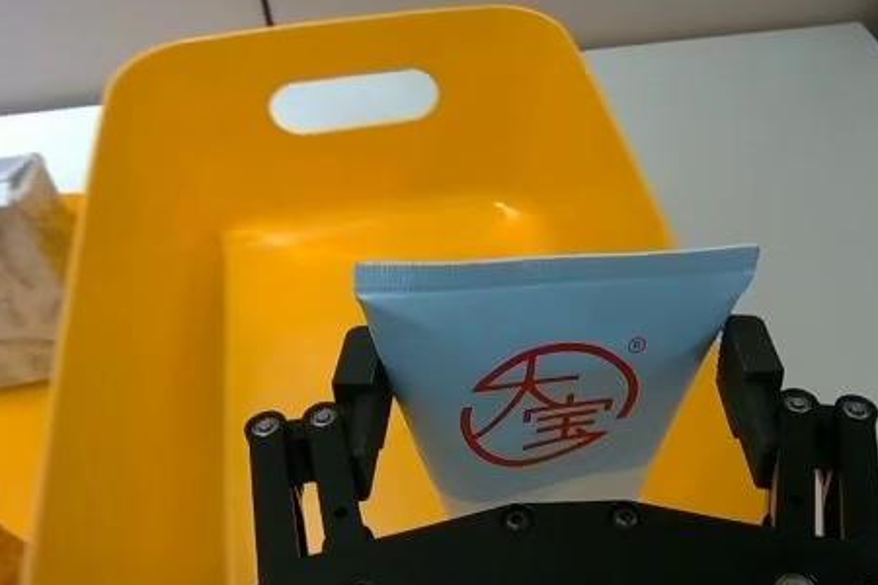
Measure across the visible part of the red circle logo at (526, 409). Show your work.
True span: about 4.0 cm
Edge pixels: (463, 435), (629, 369)
Span in pixels = sqrt((629 - 463)^2 + (435 - 369)^2) = 179 px
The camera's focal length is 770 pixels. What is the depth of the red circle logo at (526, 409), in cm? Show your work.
Depth = focal length * true span / span in pixels = 770 * 4.0 / 179 = 17.2 cm
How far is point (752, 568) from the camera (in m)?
0.110
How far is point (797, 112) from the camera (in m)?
0.508
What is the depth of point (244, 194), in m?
0.393
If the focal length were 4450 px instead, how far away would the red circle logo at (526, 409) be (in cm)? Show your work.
Depth = focal length * true span / span in pixels = 4450 * 4.0 / 179 = 99.4 cm
